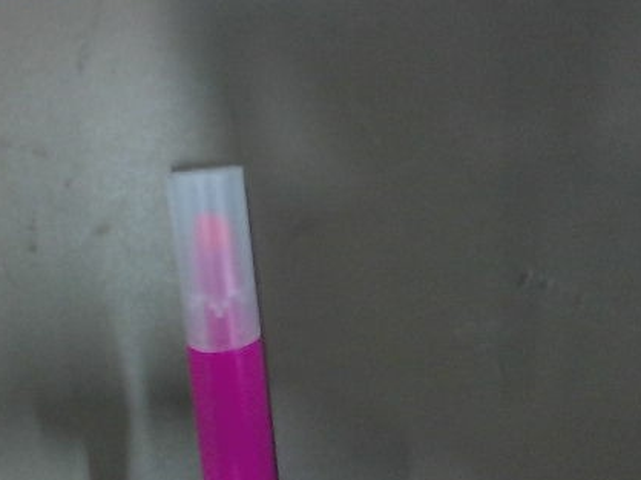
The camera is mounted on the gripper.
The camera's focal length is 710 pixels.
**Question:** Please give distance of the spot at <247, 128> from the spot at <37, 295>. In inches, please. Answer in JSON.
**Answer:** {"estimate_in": 2.2}

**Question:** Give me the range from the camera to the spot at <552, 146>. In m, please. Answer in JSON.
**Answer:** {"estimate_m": 0.146}

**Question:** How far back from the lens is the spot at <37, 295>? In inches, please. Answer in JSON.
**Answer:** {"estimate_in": 5.7}

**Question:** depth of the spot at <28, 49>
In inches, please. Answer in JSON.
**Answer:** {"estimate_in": 5.4}

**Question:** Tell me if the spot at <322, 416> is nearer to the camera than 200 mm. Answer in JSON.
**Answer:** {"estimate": true}

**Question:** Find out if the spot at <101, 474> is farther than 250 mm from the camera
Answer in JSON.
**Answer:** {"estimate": false}

